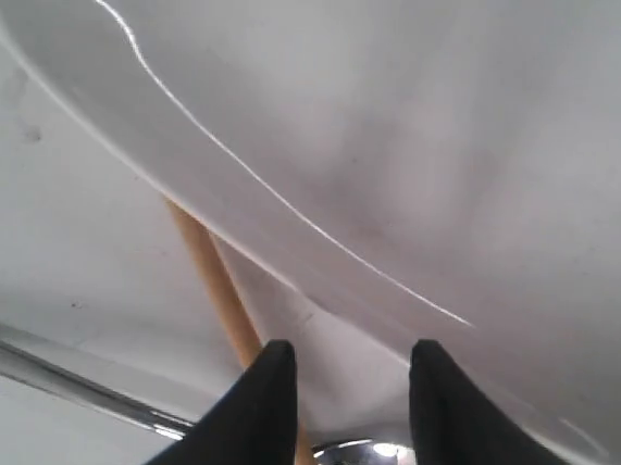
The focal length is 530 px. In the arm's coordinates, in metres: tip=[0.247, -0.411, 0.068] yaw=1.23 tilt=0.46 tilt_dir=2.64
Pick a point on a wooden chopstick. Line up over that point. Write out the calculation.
Wooden chopstick: at (212, 277)
Spot straight below the gripper: (342, 358)
Error right in the image ≈ -0.037 m
Error up in the image ≈ 0.023 m
Image right, in the arm's axes = (cos(yaw), sin(yaw)) = (cos(1.23), sin(1.23)) = (0.334, 0.942)
Image up, in the arm's axes = (-sin(yaw), cos(yaw)) = (-0.942, 0.334)
Move = error right × image right + error up × image up = -0.037 × (0.334, 0.942) + 0.023 × (-0.942, 0.334) = (-0.034, -0.027) m
Goal = tip + move = (0.247, -0.411) + (-0.034, -0.027) = (0.213, -0.438) m
Length of the move = √((-0.034)² + (-0.027)²) = 0.043 m
Lined up already (within 0.02 m)? 0.043 ≥ 0.02, so no
